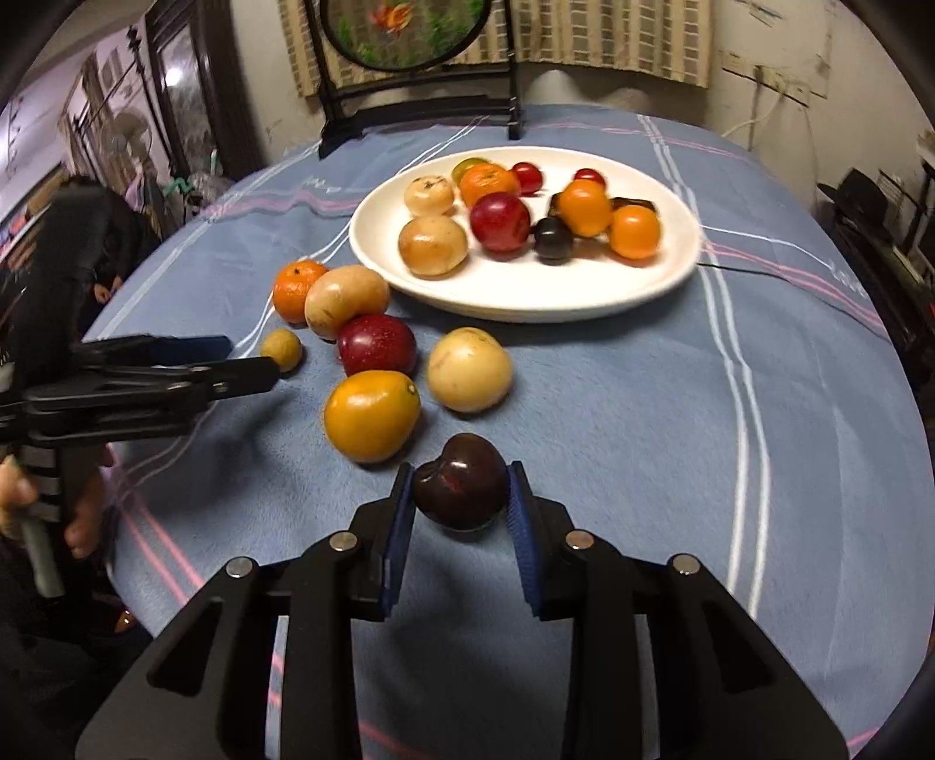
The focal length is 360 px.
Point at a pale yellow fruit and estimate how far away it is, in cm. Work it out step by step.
Location: (471, 368)
Endpoints: (435, 343), (501, 400)
Size in the image = √((501 - 435)² + (400 - 343)²) = 87 px
True size ≈ 3.7 cm
Distance from the camera = focal length × true size / size in the image = 360 × 3.7 / 87 = 15.3 cm
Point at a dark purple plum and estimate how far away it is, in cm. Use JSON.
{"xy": [461, 491], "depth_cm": 10.3}
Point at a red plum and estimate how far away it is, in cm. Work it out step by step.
Location: (377, 345)
Endpoints: (336, 345), (416, 344)
Size in the image = √((416 - 336)² + (345 - 344)²) = 80 px
True size ≈ 3.8 cm
Distance from the camera = focal length × true size / size in the image = 360 × 3.8 / 80 = 17.1 cm
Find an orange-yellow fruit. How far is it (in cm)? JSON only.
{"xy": [371, 414], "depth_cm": 13.2}
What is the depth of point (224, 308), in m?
0.252
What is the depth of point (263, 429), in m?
0.173
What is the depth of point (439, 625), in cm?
11.0
